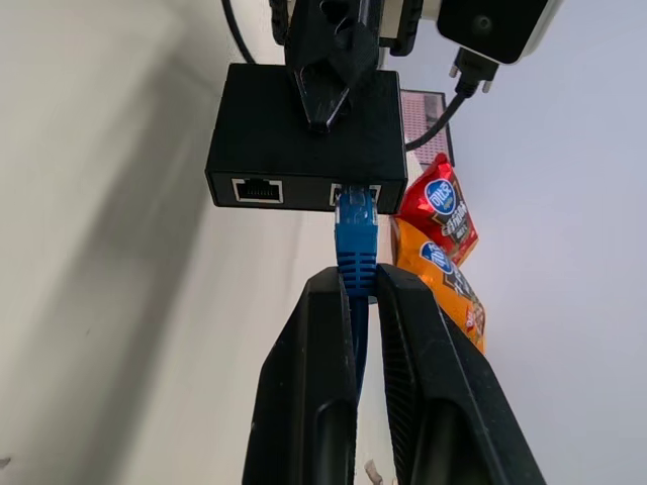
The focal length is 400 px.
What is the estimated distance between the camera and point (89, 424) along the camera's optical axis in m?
0.14

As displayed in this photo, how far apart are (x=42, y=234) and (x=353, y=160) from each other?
0.381 ft

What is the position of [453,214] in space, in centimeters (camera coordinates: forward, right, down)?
(54.7, 18.5, -3.8)

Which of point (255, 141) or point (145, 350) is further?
point (145, 350)

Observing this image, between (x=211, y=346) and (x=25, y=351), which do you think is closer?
(x=25, y=351)

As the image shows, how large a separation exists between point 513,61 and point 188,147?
169 millimetres

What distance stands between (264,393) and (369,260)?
47mm

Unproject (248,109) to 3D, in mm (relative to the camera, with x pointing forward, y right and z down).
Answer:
(125, -22, -42)

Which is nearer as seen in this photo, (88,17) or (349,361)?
(349,361)

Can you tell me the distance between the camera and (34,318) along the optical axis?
0.445ft

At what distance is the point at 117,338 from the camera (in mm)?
162

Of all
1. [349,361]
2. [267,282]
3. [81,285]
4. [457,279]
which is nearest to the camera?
[349,361]

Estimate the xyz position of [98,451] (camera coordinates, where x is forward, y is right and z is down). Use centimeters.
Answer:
(14.5, -8.1, 7.7)

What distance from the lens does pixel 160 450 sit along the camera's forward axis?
167mm

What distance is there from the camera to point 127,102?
0.636 ft

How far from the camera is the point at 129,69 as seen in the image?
0.657 ft

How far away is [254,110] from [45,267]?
3.72 inches

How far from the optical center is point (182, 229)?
0.21 metres

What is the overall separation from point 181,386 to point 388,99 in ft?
0.50

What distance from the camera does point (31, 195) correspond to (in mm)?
144

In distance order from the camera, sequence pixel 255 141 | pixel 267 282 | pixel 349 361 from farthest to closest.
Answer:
pixel 267 282 > pixel 255 141 > pixel 349 361

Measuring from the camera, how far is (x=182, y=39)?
0.24m

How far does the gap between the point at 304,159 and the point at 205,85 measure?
0.563ft
